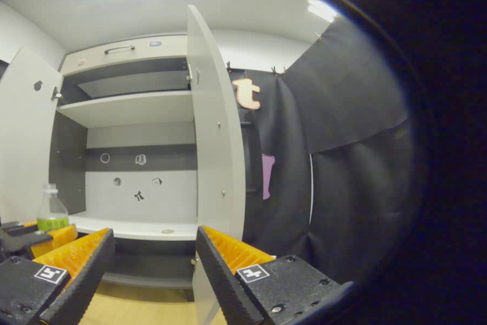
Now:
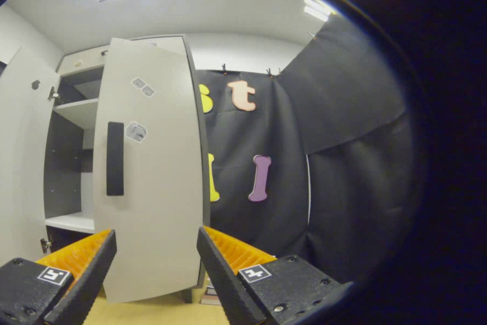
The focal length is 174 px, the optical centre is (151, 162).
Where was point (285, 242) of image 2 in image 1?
[287, 242]
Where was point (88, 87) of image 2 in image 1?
[92, 87]
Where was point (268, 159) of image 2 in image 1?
[272, 158]
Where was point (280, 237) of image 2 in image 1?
[281, 236]
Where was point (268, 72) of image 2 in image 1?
[273, 70]
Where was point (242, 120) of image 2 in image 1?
[247, 119]
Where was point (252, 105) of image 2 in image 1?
[256, 104]
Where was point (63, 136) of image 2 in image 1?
[68, 136]
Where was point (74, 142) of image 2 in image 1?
[78, 142]
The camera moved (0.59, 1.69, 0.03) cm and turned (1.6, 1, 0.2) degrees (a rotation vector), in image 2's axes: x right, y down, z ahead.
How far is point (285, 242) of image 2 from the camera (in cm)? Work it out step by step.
In image 1: (287, 242)
Lens distortion: too large to triangulate
Depth ~ 74.4 cm
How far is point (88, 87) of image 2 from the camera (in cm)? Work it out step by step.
In image 1: (92, 87)
Lens distortion: too large to triangulate
Depth ~ 68.7 cm
